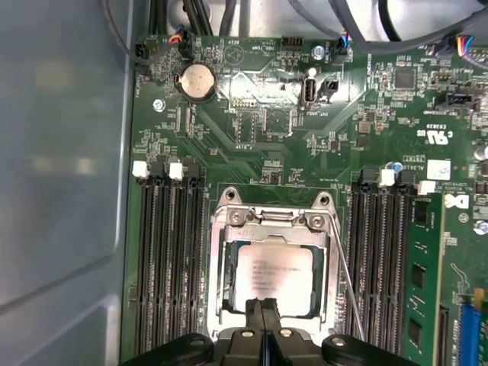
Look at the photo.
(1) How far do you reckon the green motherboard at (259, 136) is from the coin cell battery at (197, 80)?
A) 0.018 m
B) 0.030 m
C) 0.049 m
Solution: C
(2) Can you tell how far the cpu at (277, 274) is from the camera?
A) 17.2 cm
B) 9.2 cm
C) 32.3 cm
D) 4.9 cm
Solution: A
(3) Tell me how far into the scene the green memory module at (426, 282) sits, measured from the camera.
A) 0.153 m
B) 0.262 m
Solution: A
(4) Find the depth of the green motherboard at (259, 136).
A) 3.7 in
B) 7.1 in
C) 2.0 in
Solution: B
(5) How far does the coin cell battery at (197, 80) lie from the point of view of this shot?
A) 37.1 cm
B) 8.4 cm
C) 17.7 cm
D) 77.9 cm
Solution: C
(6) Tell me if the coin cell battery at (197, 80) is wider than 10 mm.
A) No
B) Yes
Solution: B
